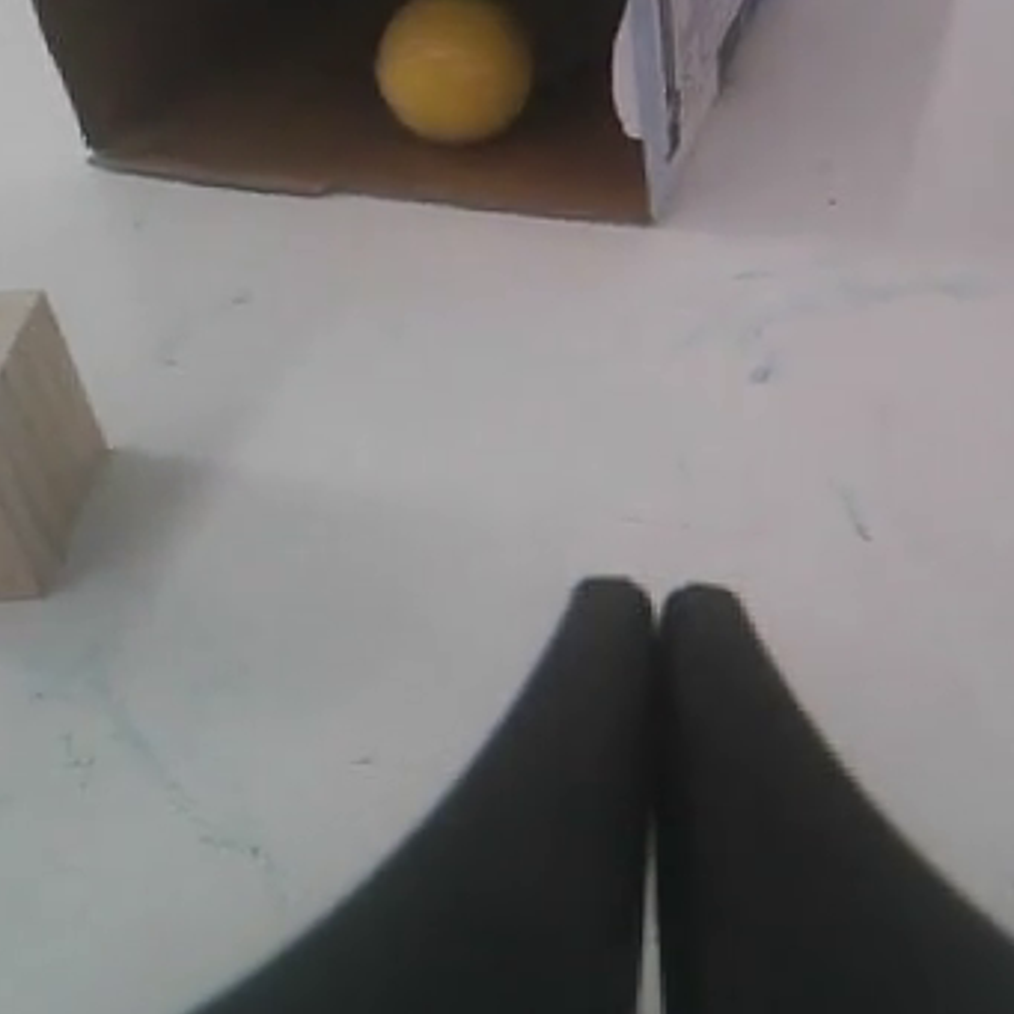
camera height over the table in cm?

It's 30.3 cm up.

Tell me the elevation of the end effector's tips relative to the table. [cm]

The drop is 20.5 cm.

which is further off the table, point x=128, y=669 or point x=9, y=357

Point x=9, y=357 is higher.

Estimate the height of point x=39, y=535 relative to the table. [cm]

It's 1.6 cm up.

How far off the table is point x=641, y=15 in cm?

It's 8.4 cm up.

